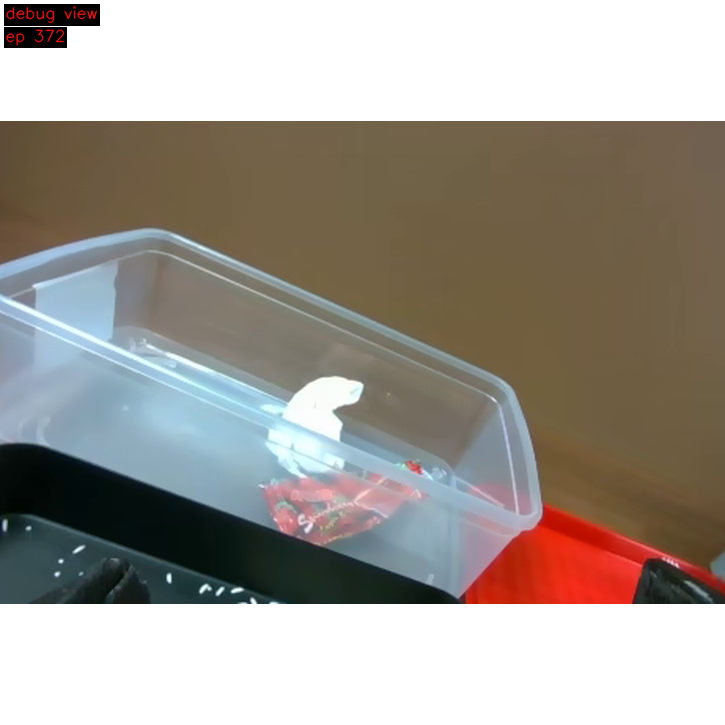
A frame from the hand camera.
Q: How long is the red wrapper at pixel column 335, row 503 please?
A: Around 8.3 cm.
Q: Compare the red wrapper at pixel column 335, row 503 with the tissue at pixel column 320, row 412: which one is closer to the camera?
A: The red wrapper.
